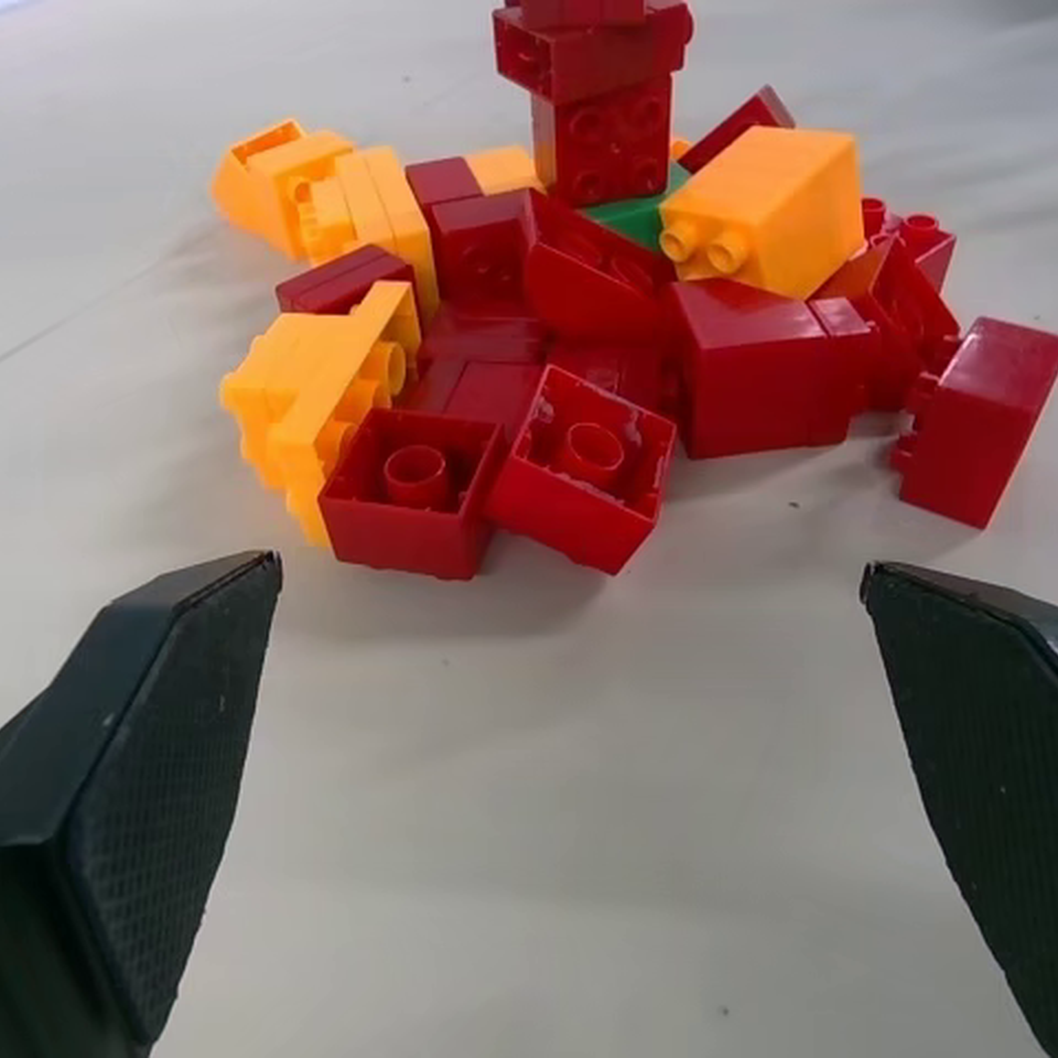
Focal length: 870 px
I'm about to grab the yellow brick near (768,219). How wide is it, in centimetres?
4.6 centimetres
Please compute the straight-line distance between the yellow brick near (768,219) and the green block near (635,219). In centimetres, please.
roughly 4.2 centimetres
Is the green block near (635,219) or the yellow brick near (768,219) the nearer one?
The yellow brick is closer to the camera.
